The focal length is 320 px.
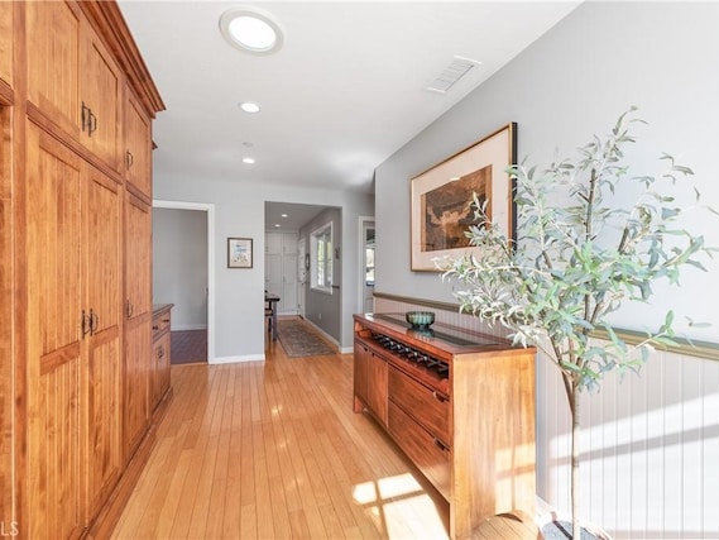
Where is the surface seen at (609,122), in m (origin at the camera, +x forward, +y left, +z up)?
(1.44, -1.10, 0.65)

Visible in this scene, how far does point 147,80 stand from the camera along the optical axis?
1.95 metres

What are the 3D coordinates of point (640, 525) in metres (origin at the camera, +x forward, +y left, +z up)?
(1.29, -1.11, -1.01)

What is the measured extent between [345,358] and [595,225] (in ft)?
12.5

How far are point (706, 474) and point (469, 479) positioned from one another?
837 millimetres

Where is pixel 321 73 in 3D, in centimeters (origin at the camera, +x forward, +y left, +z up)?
(203, 24, 124)

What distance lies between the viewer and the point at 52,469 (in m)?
1.12

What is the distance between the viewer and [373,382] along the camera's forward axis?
245 cm

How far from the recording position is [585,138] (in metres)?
1.53

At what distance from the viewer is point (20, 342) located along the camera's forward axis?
3.11 ft

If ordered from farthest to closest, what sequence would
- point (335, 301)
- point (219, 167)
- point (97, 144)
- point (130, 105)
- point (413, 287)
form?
point (335, 301)
point (219, 167)
point (413, 287)
point (130, 105)
point (97, 144)

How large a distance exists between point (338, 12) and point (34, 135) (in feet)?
4.44

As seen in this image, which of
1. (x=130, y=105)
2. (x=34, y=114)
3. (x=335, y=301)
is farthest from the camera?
(x=335, y=301)

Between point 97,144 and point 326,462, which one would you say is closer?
point 97,144

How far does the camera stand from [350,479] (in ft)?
6.46

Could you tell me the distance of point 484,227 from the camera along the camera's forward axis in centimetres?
210

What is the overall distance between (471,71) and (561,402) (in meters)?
1.96

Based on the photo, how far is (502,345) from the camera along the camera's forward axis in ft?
5.58

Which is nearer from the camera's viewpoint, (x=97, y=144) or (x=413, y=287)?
(x=97, y=144)

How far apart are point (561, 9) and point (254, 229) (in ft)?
13.1

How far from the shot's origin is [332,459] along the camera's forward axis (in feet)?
7.13

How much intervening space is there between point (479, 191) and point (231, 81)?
5.87 feet

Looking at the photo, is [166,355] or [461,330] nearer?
[461,330]
